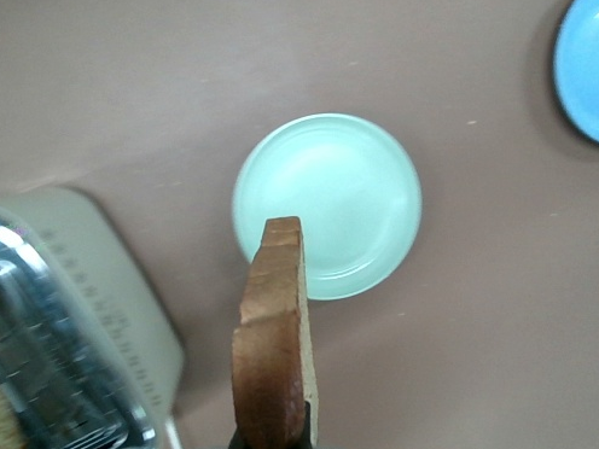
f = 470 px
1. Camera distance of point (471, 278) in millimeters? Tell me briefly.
About 558 mm.
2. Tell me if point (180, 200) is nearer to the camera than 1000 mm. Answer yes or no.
Yes.
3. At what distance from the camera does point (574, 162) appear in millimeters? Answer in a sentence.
It's roughly 547 mm from the lens.
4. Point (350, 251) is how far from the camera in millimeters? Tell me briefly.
Close to 528 mm.
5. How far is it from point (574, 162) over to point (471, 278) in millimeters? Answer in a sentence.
The distance is about 180 mm.
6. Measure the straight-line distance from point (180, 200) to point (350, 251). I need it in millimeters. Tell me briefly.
Roughly 195 mm.
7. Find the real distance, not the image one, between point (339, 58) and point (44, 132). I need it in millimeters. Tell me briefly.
Roughly 312 mm.
